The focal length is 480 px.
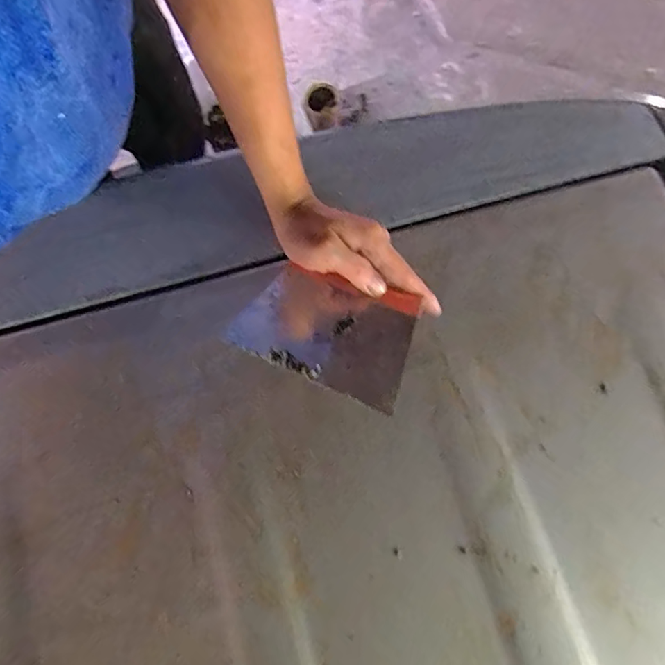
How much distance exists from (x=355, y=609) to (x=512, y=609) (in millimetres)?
120

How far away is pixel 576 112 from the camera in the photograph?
51.4 cm

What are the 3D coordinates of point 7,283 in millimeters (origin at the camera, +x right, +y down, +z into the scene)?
(-289, -44, 429)

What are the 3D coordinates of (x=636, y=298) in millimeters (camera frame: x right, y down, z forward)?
(278, -31, 442)

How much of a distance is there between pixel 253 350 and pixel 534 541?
0.27 meters

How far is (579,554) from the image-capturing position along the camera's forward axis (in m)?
0.38

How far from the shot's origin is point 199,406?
408mm

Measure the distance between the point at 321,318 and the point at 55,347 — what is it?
0.24 metres

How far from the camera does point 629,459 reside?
0.41 m

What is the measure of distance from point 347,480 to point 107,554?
196 millimetres

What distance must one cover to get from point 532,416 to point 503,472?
0.181ft

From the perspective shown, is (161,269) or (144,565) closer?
(144,565)

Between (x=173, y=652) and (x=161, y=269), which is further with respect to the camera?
(x=161, y=269)

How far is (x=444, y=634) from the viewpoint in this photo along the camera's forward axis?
1.193 feet

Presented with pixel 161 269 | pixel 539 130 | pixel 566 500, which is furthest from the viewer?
pixel 539 130

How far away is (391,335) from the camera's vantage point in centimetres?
37.0

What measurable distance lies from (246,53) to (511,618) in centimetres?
45.9

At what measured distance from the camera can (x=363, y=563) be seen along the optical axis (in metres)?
0.38

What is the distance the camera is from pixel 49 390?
0.42 m

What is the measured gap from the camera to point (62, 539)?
0.38m

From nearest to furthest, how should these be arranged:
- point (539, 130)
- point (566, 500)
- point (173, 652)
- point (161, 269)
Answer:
1. point (173, 652)
2. point (566, 500)
3. point (161, 269)
4. point (539, 130)

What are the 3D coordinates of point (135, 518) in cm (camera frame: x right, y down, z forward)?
(-15.6, 14.8, 38.3)

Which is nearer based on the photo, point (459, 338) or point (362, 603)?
point (362, 603)
